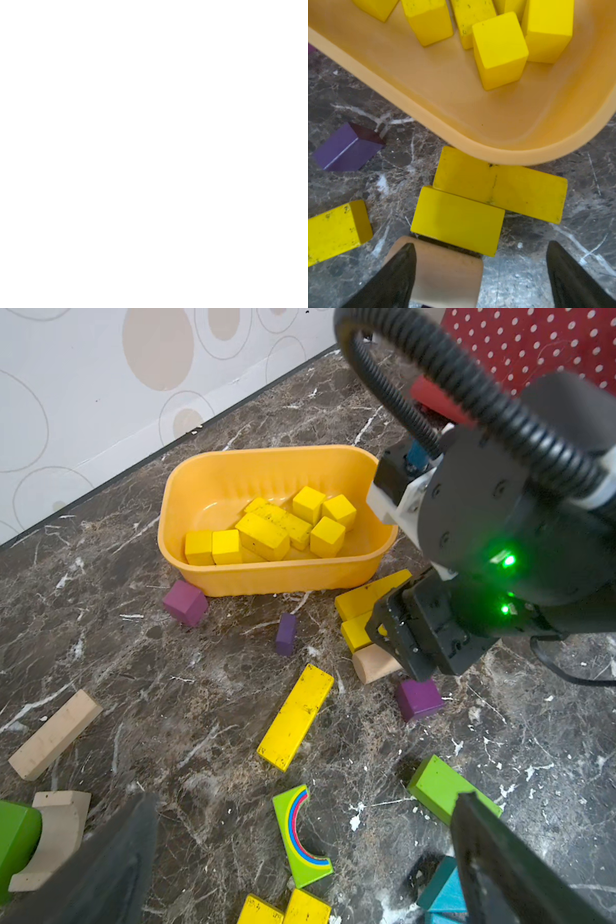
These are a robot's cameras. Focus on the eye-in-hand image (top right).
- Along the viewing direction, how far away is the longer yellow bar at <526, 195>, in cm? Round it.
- 12 centimeters
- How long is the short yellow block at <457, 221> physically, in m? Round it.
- 0.06 meters
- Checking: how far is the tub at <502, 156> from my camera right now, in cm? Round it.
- 7 centimeters
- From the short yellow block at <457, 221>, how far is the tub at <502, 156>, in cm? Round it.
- 7 centimeters
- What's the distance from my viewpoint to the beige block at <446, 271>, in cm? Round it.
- 10 centimeters
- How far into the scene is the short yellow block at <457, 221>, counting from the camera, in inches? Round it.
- 5 inches
